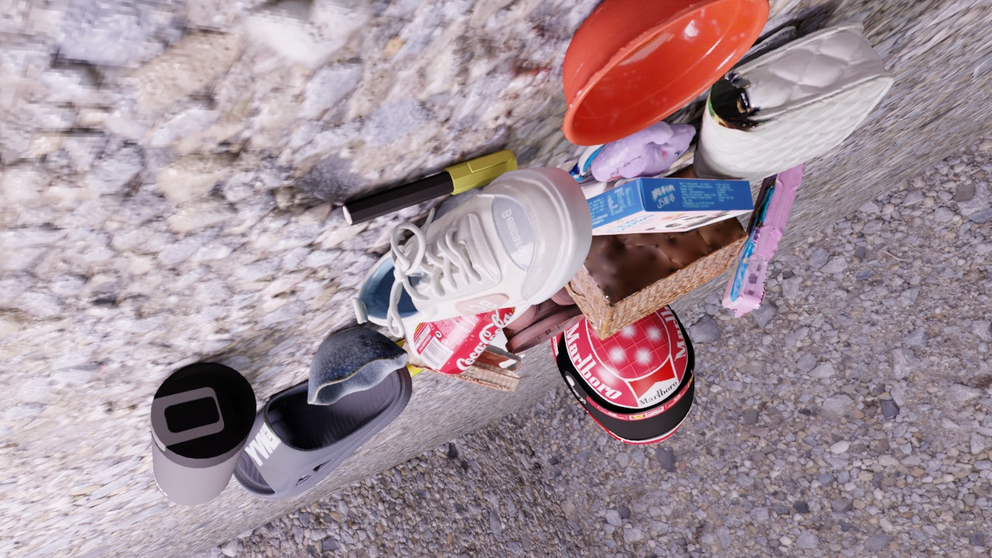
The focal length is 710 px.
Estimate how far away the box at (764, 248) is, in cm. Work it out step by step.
Edge pixels: (785, 170), (736, 317)
Real size ≈ 18.5 cm
Size in pixels = √((785 - 736)² + (317 - 170)²) = 155 px
Distance from the camera = focal length · real size / size in pixels = 710 · 18.5 / 155 = 84.7 cm
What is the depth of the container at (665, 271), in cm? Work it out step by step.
Edge pixels: (577, 304), (736, 218)
Real size ≈ 20.8 cm
Size in pixels = √((736 - 577)² + (304 - 218)²) = 181 px
Distance from the camera = focal length · real size / size in pixels = 710 · 20.8 / 181 = 81.6 cm
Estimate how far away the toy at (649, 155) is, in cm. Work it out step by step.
Edge pixels: (592, 174), (695, 130)
Real size ≈ 9.6 cm
Size in pixels = √((695 - 592)² + (174 - 130)²) = 112 px
Distance from the camera = focal length · real size / size in pixels = 710 · 9.6 / 112 = 60.9 cm
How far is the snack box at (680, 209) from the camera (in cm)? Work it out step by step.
Edge pixels: (588, 207), (752, 200)
Real size ≈ 15.4 cm
Size in pixels = √((752 - 588)² + (207 - 200)²) = 164 px
Distance from the camera = focal length · real size / size in pixels = 710 · 15.4 / 164 = 66.7 cm
